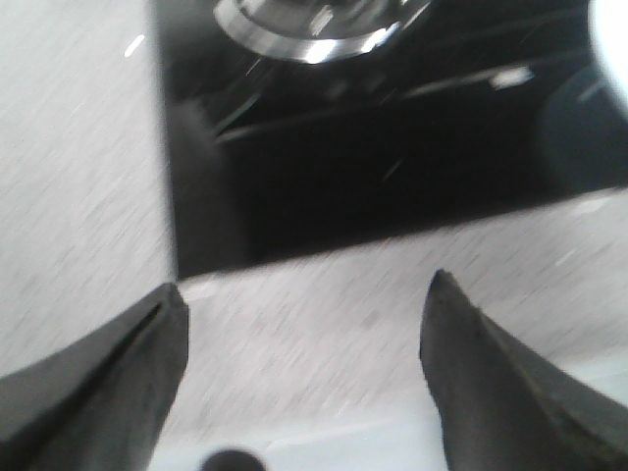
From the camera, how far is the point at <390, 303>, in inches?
10.4
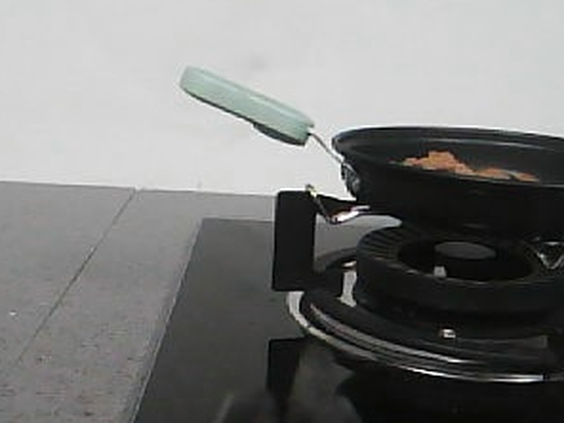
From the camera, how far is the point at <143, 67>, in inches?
28.8
